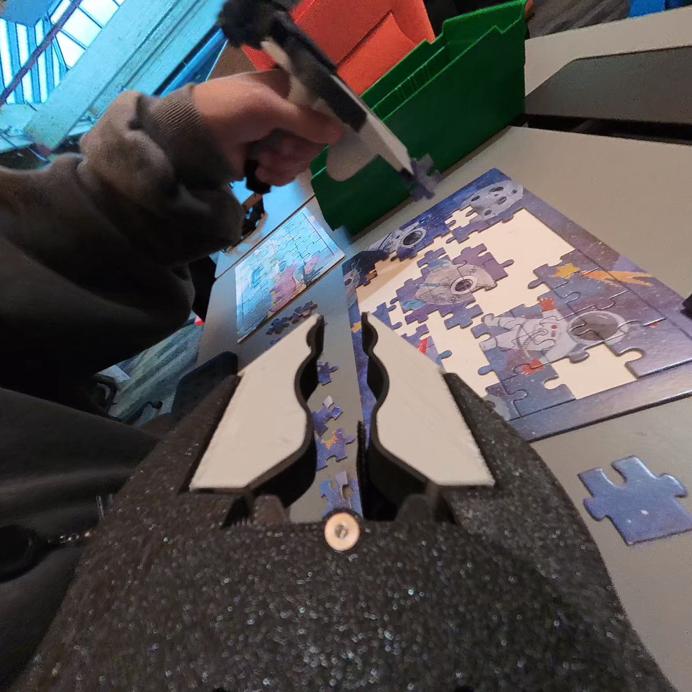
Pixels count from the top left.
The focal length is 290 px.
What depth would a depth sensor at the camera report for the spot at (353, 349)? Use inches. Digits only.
11.8
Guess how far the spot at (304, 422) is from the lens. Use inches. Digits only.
3.0
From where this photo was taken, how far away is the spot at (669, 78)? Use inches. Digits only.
10.5
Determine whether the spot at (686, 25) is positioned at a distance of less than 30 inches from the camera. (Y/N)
Y
